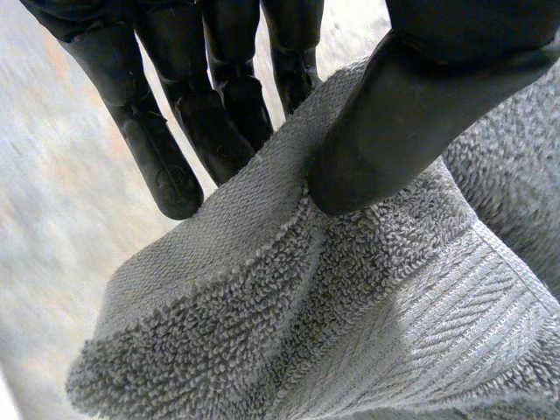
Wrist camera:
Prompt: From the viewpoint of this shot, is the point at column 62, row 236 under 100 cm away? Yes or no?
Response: Yes.

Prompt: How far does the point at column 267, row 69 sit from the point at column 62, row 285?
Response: 532 mm.

